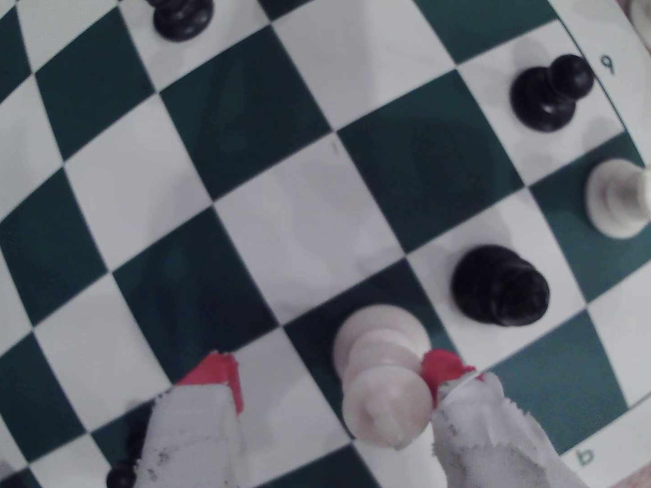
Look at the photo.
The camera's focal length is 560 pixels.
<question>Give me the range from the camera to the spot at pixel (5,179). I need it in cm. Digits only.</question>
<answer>14.9</answer>
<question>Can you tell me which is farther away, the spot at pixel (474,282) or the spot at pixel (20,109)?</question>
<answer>spot at pixel (20,109)</answer>
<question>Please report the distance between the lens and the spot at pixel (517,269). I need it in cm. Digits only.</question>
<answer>10.8</answer>
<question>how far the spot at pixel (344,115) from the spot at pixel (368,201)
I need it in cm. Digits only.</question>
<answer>2.3</answer>
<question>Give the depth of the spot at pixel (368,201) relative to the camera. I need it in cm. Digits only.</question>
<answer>13.9</answer>
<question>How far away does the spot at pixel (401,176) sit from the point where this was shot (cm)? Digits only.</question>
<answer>13.8</answer>
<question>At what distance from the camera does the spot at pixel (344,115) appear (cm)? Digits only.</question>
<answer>14.0</answer>
